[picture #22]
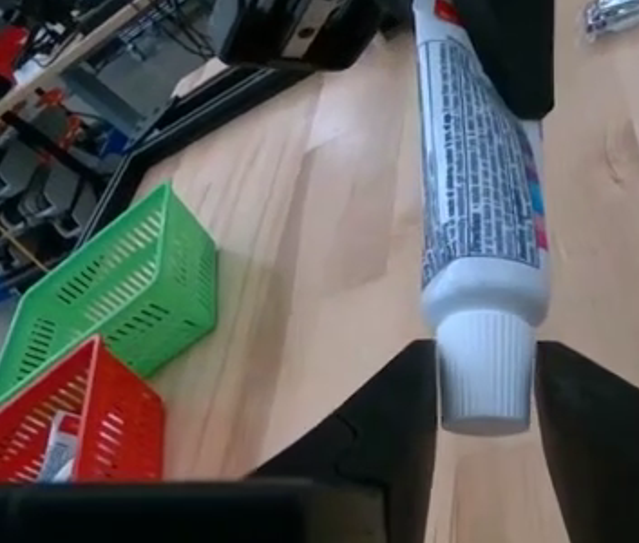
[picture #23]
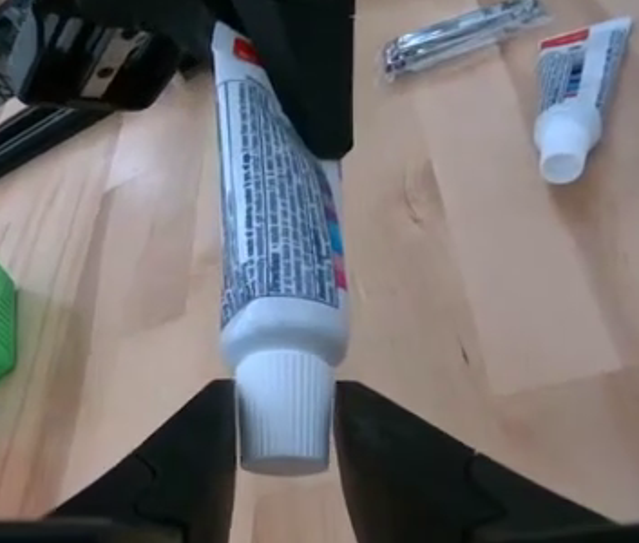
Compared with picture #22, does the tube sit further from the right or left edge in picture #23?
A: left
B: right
B
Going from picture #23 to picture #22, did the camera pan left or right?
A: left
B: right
A
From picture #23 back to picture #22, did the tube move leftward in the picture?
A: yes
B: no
B
